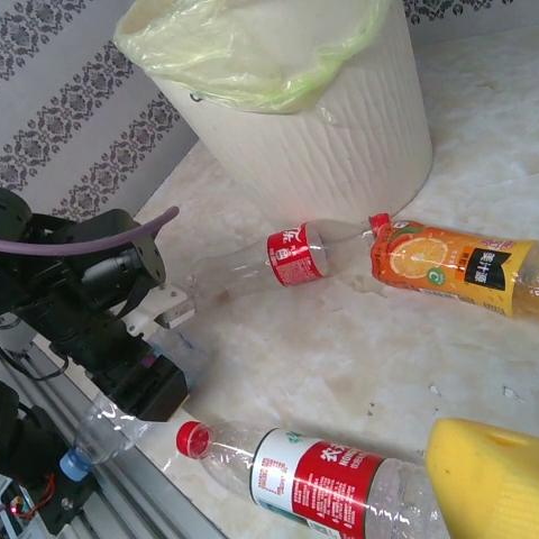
**If the orange juice bottle near [513, 277] switched sides relative to the gripper, would it end up on the camera's right?
(1) no
(2) yes**
(1) no

**On a mirror-reversed display of this view, which side of the red-and-white bottle near [348, 493] would the orange juice bottle near [513, 277] show up on, right or left?
(1) left
(2) right**
(1) left

